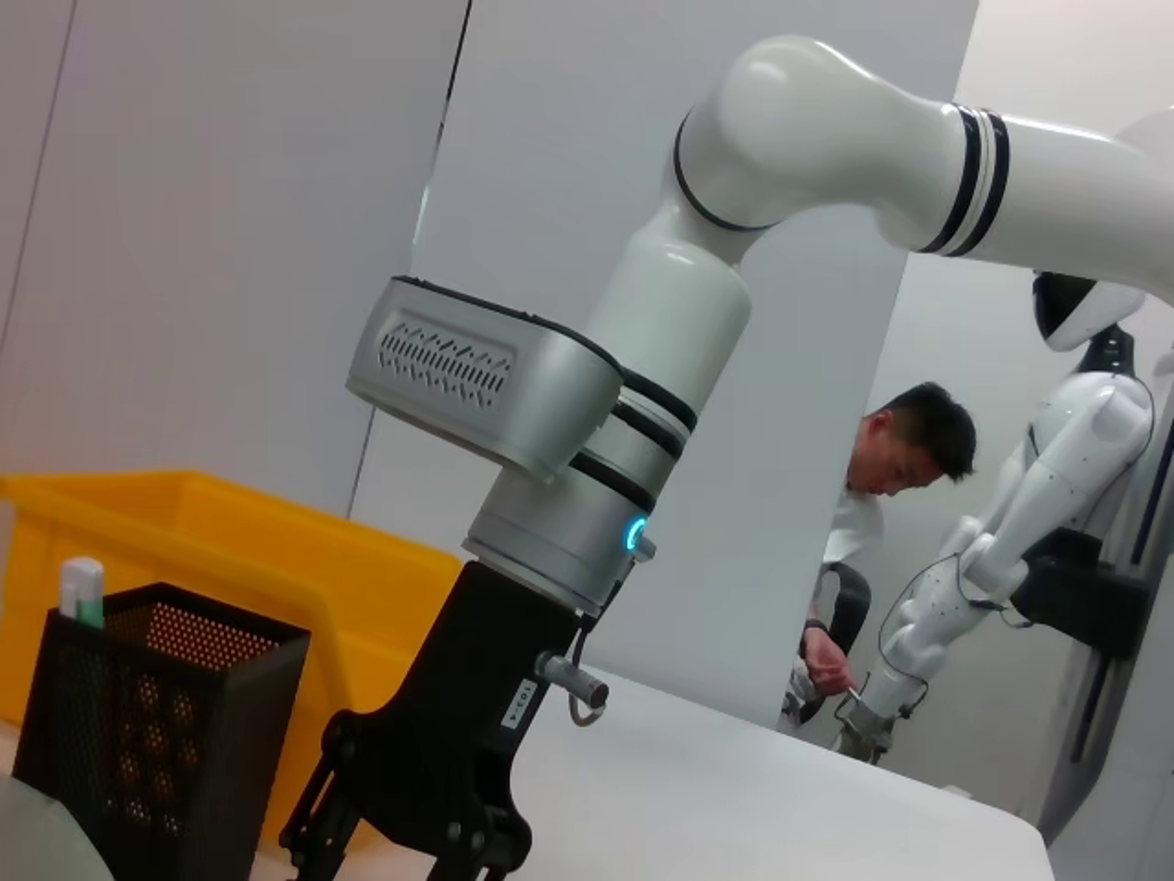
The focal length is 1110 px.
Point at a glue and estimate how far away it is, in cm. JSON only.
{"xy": [81, 591], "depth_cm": 39.8}
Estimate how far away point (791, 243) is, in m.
0.877
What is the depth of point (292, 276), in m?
0.805
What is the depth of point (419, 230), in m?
0.955
